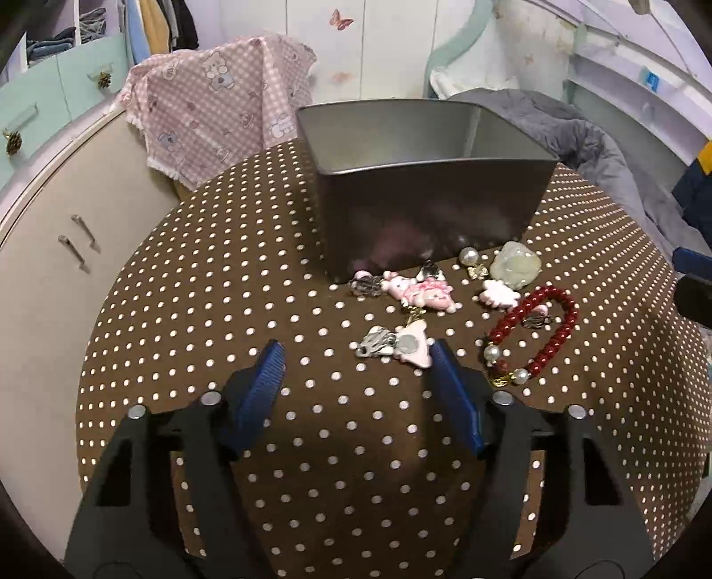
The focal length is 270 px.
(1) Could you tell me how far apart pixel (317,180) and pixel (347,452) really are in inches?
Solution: roughly 4.3 inches
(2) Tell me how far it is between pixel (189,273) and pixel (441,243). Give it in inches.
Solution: roughly 6.0 inches
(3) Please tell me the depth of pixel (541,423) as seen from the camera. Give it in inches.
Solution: roughly 2.4 inches
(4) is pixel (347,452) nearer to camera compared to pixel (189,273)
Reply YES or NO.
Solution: YES
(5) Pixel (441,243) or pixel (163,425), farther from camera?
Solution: pixel (441,243)
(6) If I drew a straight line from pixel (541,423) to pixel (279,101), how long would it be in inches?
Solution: roughly 32.8 inches
